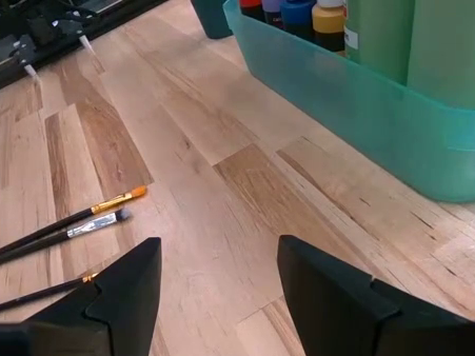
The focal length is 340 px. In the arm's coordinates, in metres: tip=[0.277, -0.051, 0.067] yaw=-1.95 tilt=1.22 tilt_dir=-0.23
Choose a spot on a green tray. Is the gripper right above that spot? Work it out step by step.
Green tray: pixel (450, 149)
Where the gripper would land: (278, 347)
Gap right in the image ≈ 0.096 m
Gap up in the image ≈ 0.056 m
Image right, in the arm's axes = (cos(yaw), sin(yaw)) = (cos(-1.95), sin(-1.95)) = (-0.370, -0.929)
Image up, in the arm's axes = (-sin(yaw), cos(yaw)) = (0.929, -0.370)
Move = gap right × image right + gap up × image up = 0.096 × (-0.370, -0.929) + 0.056 × (0.929, -0.370) = (0.017, -0.110) m
Target = tip + move = (0.277, -0.051) + (0.017, -0.110) = (0.294, -0.161) m
Length of the move = √(0.017² + (-0.110)²) = 0.111 m
Lined up (within 0.02 m)? 0.111 ≥ 0.02, so no
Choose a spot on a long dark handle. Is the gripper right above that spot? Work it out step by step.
Long dark handle: pixel (82, 215)
Where the gripper would land: (278, 347)
Gap right in the image ≈ -0.134 m
Gap up in the image ≈ 0.120 m
Image right, in the arm's axes = (cos(yaw), sin(yaw)) = (cos(-1.95), sin(-1.95)) = (-0.370, -0.929)
Image up, in the arm's axes = (-sin(yaw), cos(yaw)) = (0.929, -0.370)
Move = gap right × image right + gap up × image up = -0.134 × (-0.370, -0.929) + 0.120 × (0.929, -0.370) = (0.161, 0.080) m
Target = tip + move = (0.277, -0.051) + (0.161, 0.080) = (0.438, 0.029) m
Length of the move = √(0.161² + 0.080²) = 0.180 m
Lined up (within 0.02 m)? 0.180 ≥ 0.02, so no
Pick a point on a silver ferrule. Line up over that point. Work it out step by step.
Silver ferrule: pixel (103, 221)
Where the gripper would land: (278, 347)
Gap right in the image ≈ -0.112 m
Gap up in the image ≈ 0.108 m
Image right, in the arm's axes = (cos(yaw), sin(yaw)) = (cos(-1.95), sin(-1.95)) = (-0.370, -0.929)
Image up, in the arm's axes = (-sin(yaw), cos(yaw)) = (0.929, -0.370)
Move = gap right × image right + gap up × image up = -0.112 × (-0.370, -0.929) + 0.108 × (0.929, -0.370) = (0.142, 0.064) m
Target = tip + move = (0.277, -0.051) + (0.142, 0.064) = (0.419, 0.013) m
Length of the move = √(0.142² + 0.064²) = 0.156 m
Lined up already (within 0.02 m)? 0.156 ≥ 0.02, so no
